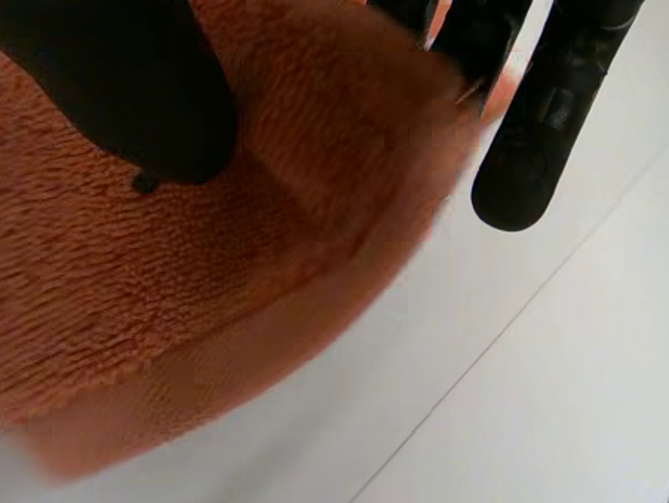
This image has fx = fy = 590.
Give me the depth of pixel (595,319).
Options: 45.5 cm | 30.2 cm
30.2 cm
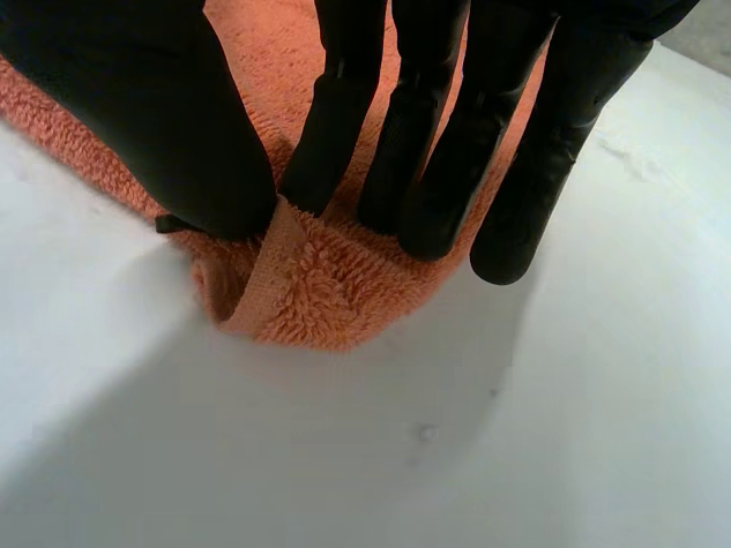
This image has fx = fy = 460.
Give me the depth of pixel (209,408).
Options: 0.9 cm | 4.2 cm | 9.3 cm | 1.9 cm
9.3 cm
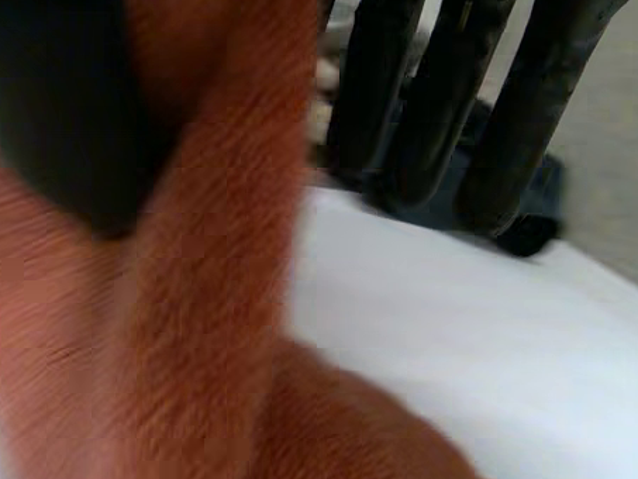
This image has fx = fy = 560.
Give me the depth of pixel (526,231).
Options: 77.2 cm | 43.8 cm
43.8 cm
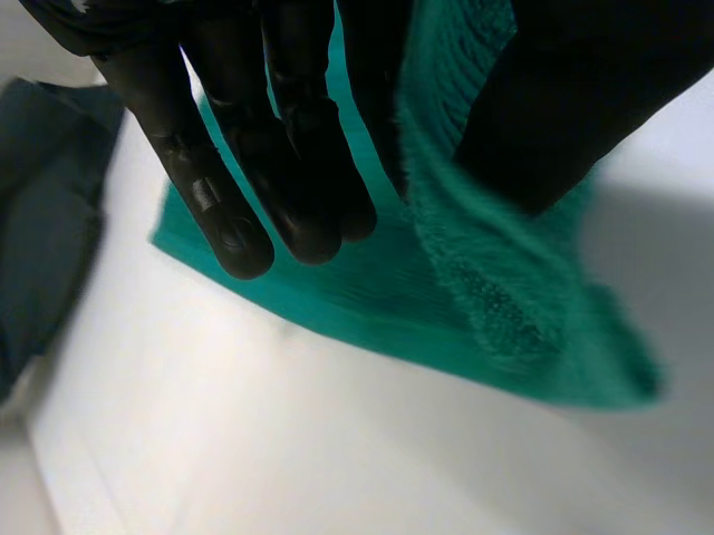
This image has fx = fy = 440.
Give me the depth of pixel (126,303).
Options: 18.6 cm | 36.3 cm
36.3 cm
